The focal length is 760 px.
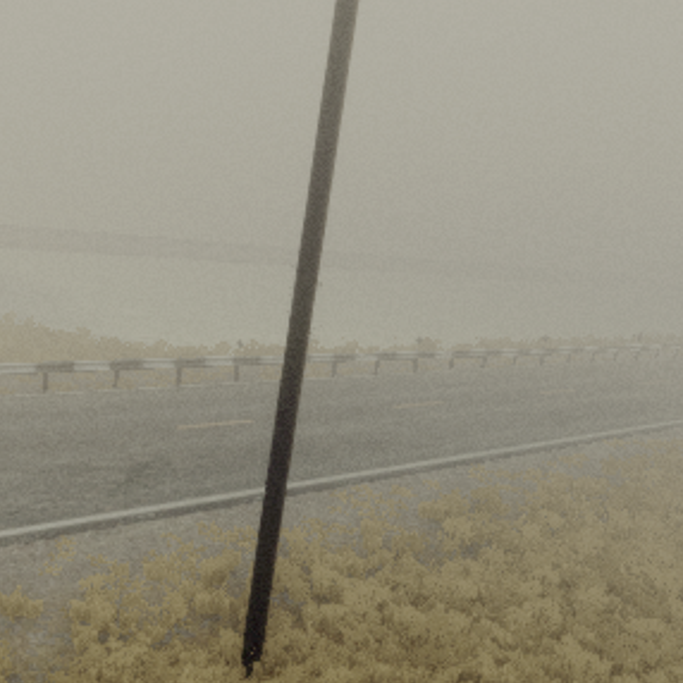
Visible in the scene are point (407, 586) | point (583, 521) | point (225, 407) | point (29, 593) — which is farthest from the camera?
point (225, 407)

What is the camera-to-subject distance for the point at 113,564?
38.4ft

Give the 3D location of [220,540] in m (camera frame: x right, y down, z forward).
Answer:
(-2.22, 3.68, 13.48)

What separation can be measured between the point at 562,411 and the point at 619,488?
7.39 meters

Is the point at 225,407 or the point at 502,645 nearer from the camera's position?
the point at 502,645

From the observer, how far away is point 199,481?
15508 millimetres

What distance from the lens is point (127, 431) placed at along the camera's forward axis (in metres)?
17.5

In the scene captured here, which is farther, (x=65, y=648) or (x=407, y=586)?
(x=407, y=586)

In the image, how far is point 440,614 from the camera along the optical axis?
11.5 m

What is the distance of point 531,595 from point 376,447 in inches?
276

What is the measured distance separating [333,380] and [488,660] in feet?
50.3

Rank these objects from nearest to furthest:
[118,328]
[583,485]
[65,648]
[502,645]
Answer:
[65,648] < [502,645] < [583,485] < [118,328]

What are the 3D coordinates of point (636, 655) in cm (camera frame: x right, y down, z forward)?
(457, 492, 1151)

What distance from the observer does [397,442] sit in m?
20.0

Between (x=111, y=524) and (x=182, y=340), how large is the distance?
18132 mm

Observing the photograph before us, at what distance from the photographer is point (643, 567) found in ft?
47.5

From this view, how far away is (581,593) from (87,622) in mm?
8334

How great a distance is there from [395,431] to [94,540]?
10014mm

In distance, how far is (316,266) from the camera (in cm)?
877

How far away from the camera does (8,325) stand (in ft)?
87.0

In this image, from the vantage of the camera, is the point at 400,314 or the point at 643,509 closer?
the point at 643,509
